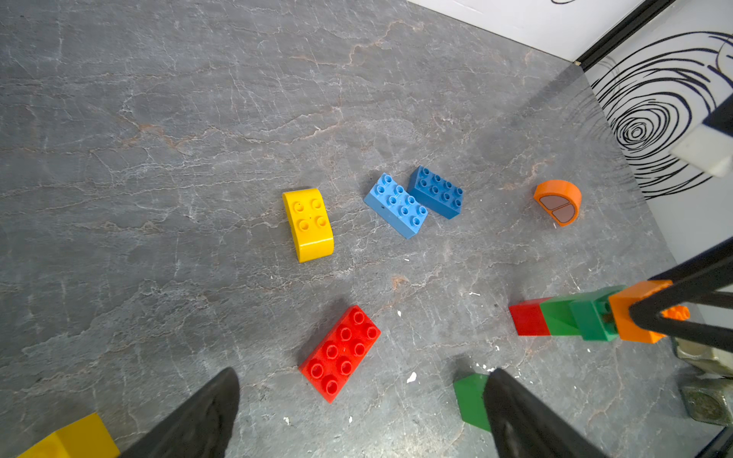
To reach the small green brick at (x=470, y=400), the hand has to go right.
To reach the loose red oblong brick at (x=340, y=352), the hand has to go left.
Ignoring sideways offset, the small green brick at (x=470, y=400) is ahead of the fingertips along the gripper's axis by 0.078m.
The loose red oblong brick at (x=340, y=352) has a depth from the camera of 0.201m.
Seen from the wrist camera, the small green brick at (x=470, y=400) sits off the gripper axis vertically, at 0.142m down.
